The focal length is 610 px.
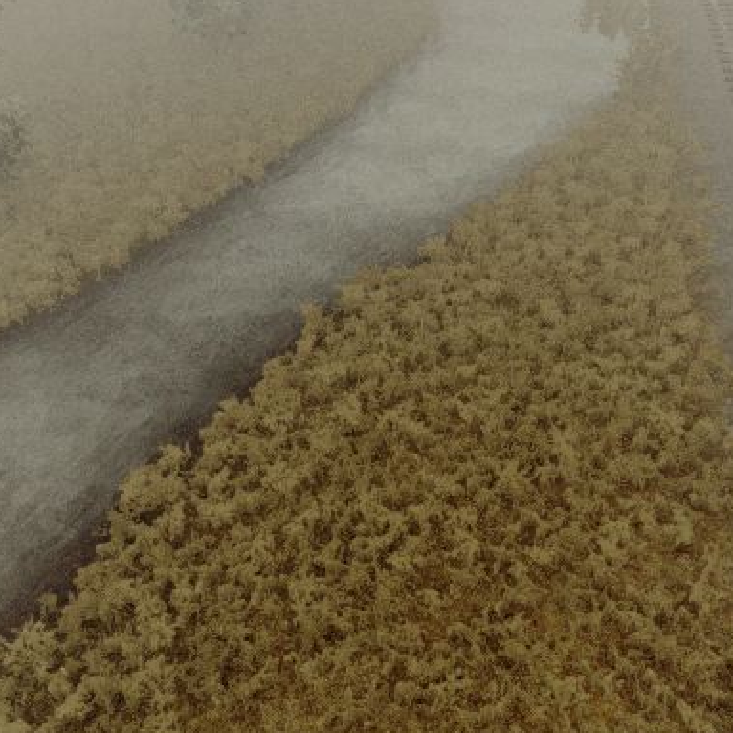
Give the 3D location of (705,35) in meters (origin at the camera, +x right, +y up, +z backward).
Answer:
(14.58, 14.26, -23.68)

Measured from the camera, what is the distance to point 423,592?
32.6 ft

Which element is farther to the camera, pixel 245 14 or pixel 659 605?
pixel 245 14

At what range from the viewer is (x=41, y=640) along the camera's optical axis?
33.6ft

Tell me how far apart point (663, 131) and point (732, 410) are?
38.3 feet

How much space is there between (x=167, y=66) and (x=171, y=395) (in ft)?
67.0

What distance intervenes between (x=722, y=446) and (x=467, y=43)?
24.1 meters

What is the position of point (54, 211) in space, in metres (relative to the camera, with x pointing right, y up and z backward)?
(-9.40, 4.85, -19.04)

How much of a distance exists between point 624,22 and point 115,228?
78.3 ft

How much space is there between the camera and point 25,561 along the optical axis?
11235 millimetres

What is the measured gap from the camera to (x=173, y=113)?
23235 mm

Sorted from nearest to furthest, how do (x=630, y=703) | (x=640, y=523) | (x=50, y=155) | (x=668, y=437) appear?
(x=630, y=703) → (x=640, y=523) → (x=668, y=437) → (x=50, y=155)

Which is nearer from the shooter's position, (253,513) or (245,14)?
(253,513)

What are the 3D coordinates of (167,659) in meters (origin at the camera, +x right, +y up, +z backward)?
(-2.83, -4.16, -9.78)

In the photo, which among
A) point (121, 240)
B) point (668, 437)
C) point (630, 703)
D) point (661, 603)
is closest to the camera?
point (630, 703)

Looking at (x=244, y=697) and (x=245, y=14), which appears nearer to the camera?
(x=244, y=697)

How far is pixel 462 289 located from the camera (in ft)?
45.4

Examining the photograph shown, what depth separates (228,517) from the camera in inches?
435

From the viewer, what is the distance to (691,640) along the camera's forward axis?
8967mm

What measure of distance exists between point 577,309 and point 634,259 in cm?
270

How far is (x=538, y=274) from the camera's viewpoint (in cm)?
1465

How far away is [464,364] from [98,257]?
33.8 ft

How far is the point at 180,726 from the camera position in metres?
9.17
